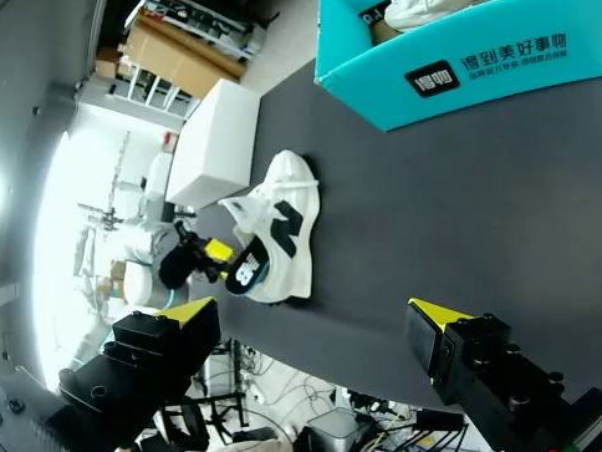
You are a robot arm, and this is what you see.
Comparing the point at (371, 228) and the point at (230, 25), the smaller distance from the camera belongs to the point at (371, 228).
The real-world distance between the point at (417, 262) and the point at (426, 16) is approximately 381 mm.
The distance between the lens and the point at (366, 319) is 364 mm.
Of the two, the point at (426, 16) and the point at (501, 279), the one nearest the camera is the point at (501, 279).
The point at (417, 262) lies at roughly 321 mm from the camera.
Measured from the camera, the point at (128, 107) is 3807 mm away.
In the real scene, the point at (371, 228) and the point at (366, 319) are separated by 137 mm, point to point.
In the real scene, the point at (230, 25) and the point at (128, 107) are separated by 2587 mm, point to point.
